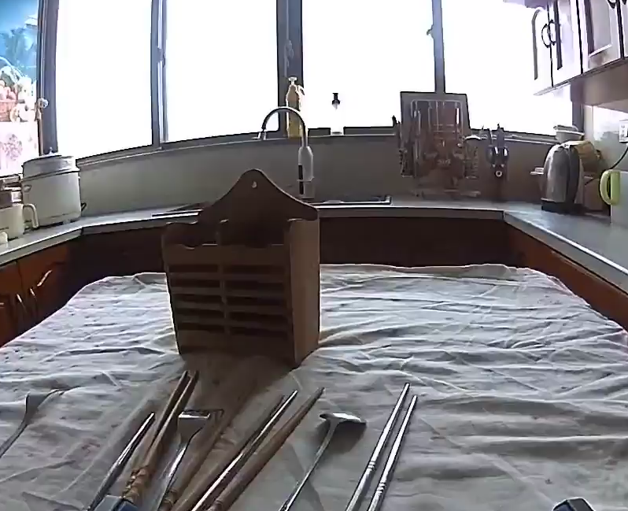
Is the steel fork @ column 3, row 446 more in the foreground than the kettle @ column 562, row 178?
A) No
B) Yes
B

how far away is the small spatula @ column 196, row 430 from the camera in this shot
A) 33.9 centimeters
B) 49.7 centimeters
A

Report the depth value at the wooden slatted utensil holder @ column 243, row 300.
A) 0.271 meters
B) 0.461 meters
B

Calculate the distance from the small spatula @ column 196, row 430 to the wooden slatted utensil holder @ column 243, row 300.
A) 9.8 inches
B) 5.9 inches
B

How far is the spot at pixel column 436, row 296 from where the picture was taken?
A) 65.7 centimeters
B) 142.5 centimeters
A

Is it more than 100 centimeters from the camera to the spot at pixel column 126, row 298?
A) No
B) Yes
A

